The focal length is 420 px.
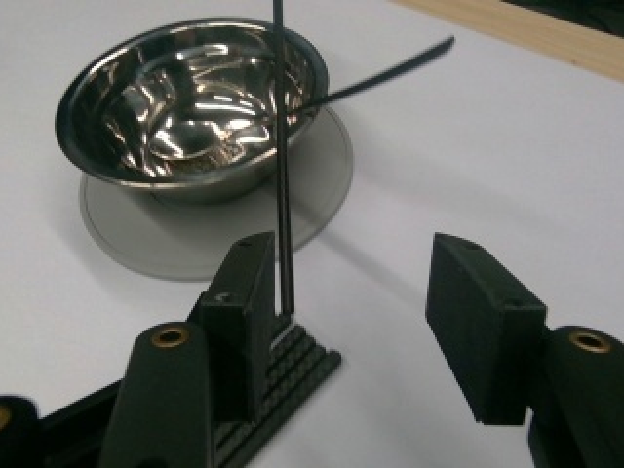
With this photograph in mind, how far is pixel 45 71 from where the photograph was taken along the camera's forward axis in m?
0.323

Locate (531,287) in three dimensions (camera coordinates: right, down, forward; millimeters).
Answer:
(103, 25, 199)

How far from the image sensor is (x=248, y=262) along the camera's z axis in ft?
0.277

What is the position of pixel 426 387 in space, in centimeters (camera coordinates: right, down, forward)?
(4.7, 6.3, 17.5)

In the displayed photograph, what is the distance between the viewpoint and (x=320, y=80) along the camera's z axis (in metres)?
0.215

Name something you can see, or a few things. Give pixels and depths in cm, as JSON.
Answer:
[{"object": "bowl", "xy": [192, 108], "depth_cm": 26.1}, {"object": "black ridged strip", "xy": [289, 375], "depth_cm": 17.6}]

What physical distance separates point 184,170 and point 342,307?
12.1 centimetres

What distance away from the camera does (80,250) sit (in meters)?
0.224

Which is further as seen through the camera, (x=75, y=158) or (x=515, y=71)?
(x=515, y=71)

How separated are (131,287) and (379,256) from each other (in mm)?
124

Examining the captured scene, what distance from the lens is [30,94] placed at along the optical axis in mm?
307

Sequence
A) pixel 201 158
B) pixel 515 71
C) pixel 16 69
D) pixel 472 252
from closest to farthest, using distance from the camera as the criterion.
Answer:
1. pixel 472 252
2. pixel 201 158
3. pixel 515 71
4. pixel 16 69

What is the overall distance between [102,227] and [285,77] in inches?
5.15

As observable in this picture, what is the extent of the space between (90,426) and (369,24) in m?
0.350

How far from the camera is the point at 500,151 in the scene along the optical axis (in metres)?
0.251

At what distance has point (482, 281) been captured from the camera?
7.5cm

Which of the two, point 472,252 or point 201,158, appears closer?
point 472,252

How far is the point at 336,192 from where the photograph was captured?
0.767 feet
